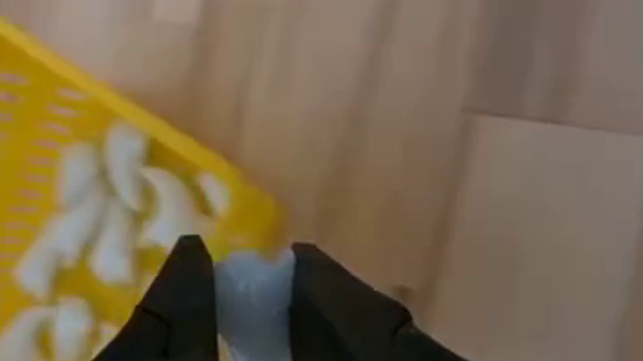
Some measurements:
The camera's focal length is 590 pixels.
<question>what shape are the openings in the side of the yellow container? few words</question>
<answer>small elongated slots</answer>
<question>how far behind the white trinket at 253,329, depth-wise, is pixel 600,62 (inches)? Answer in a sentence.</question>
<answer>The camera's distance to pixel 600,62 is greater than its distance to the white trinket at 253,329 by 2.4 in.</answer>
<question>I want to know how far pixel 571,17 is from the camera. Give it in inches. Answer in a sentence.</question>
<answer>Pixel 571,17 lies at roughly 6.2 in from the camera.</answer>
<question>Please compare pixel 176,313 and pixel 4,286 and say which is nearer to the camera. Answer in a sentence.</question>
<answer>Between pixel 176,313 and pixel 4,286, the one more in the foreground is pixel 176,313.</answer>
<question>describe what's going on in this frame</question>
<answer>A dark two-fingered gripper is holding a whitish object at the bottom of the frame. To the left is a yellow basket with several white pieces in it, on a wooden surface. The image is fairly blurry.</answer>
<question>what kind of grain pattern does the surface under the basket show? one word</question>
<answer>wood</answer>
